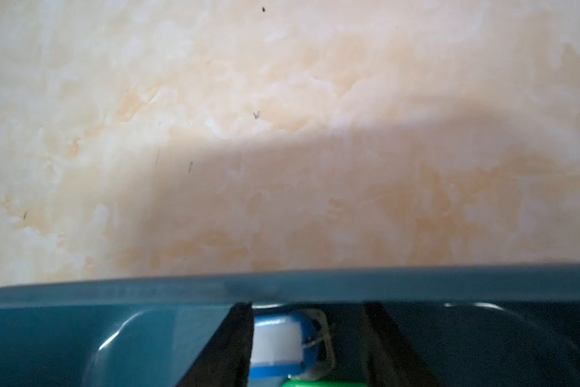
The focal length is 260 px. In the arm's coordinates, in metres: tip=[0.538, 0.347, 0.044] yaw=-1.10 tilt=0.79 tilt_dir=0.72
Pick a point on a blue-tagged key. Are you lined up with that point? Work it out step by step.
Blue-tagged key: pixel (276, 343)
Where the gripper would land if lowered straight down: (314, 314)
Error right in the picture ≈ -0.016 m
Error up in the picture ≈ -0.011 m
Picture right, in the arm's axes = (cos(yaw), sin(yaw)) = (cos(-1.10), sin(-1.10)) = (0.454, -0.891)
Picture up, in the arm's axes = (-sin(yaw), cos(yaw)) = (0.891, 0.454)
Move = error right × picture right + error up × picture up = -0.016 × (0.454, -0.891) + (-0.011) × (0.891, 0.454) = (-0.017, 0.009) m
Target = tip + move = (0.538, 0.347) + (-0.017, 0.009) = (0.521, 0.356) m
Distance to move = √((-0.017)² + 0.009²) = 0.019 m
Lined up (within 0.02 m)? 0.019 < 0.02, so yes
